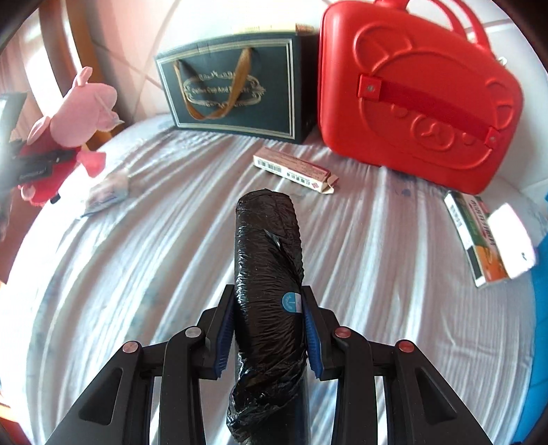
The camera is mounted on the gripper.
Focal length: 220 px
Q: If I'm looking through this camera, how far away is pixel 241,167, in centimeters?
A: The depth is 29.0 cm.
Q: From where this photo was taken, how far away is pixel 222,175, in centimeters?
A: Pixel 222,175 sits about 28.3 cm away.
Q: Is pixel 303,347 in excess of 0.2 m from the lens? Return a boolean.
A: false
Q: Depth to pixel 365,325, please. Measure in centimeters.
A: About 16.0 cm from the camera.
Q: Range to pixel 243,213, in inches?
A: Pixel 243,213 sits about 4.8 in away.
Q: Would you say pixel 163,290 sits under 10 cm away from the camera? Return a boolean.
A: false
